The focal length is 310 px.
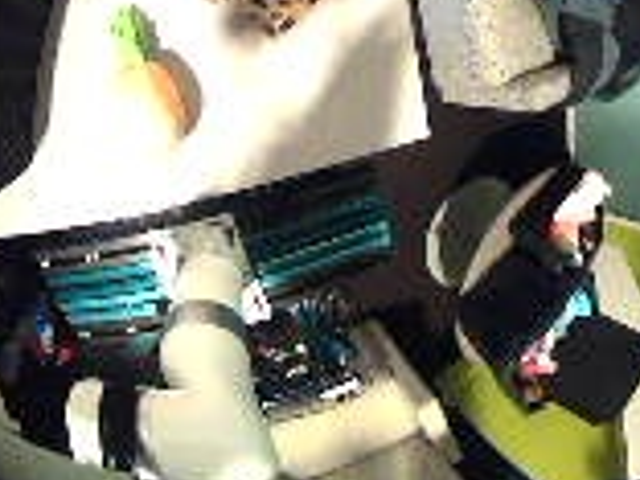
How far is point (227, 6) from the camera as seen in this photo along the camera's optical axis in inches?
11.89

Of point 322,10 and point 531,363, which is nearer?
point 322,10

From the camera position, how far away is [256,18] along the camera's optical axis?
0.300 meters

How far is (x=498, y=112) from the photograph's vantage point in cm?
128.0

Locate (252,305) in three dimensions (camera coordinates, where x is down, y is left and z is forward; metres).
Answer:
(0.109, 0.109, 0.532)

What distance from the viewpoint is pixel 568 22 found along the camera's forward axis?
61.4 centimetres

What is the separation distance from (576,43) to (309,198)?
0.954m

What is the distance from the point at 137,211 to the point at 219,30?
0.835 feet

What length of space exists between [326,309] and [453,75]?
2.923 ft

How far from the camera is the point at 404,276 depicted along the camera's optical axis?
5.033 feet

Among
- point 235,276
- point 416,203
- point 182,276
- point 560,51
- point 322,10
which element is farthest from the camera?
point 416,203

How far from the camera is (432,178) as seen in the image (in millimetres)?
1342

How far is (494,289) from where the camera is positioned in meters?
0.917

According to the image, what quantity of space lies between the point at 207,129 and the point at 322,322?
0.446m

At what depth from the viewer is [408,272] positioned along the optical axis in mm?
1532

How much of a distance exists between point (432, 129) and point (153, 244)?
46.28 inches

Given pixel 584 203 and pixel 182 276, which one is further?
pixel 584 203

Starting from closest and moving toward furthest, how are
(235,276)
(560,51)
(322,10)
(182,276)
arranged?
(322,10) → (182,276) → (235,276) → (560,51)

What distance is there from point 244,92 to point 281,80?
0.162 ft

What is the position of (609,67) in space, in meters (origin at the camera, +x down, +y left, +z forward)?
(-0.470, -0.952, 0.607)

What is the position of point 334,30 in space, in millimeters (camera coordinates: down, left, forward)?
(-265, -7, 339)

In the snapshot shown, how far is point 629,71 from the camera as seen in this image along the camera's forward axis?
0.637 meters

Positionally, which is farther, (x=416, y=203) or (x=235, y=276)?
(x=416, y=203)
